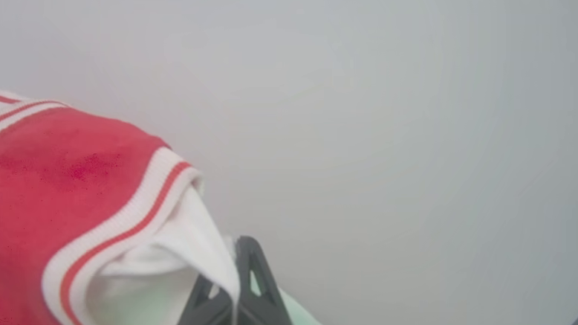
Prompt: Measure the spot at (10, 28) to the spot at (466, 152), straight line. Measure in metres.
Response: Just about 0.363 metres.

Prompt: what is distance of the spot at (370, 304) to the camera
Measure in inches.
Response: Roughly 14.3 inches from the viewpoint.

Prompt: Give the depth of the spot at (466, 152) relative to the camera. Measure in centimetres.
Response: Maybe 28.4 centimetres.

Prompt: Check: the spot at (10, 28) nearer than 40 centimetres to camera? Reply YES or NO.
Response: YES

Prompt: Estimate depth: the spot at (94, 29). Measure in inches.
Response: 10.3 inches, roughly.

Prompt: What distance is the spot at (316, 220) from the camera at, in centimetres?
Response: Looks like 32.4 centimetres.

